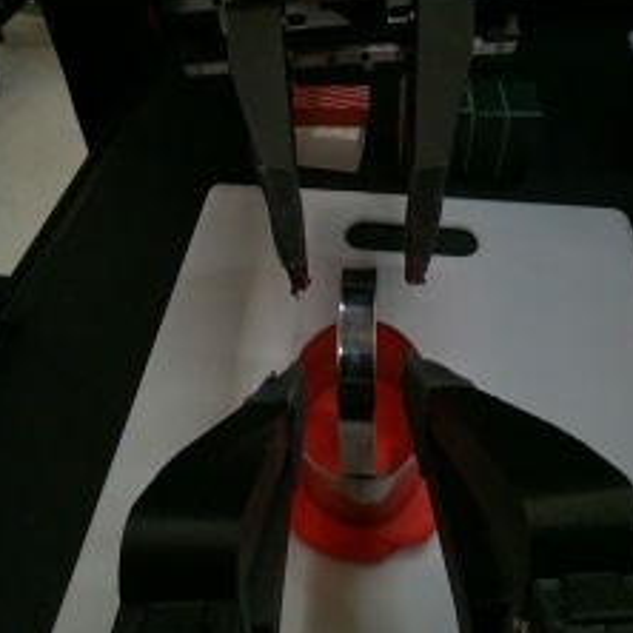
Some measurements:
[request] From the camera's point of view, is point <52, 306> more than 4.4 inches away?
[reply] yep
[request] Let me know the depth of point <389, 192>. In inches, please.
[reply] about 12.4 inches
[request] How far does point <232, 506> lie from the point of view of this shot, in inches?
[reply] about 2.9 inches
[request] depth from camera for point <4, 437>
In inches, please.
[reply] about 9.0 inches
[request] Find how much deeper point <574, 181> is than point <243, 326> in this image. In inches, please.
[reply] about 2.3 inches
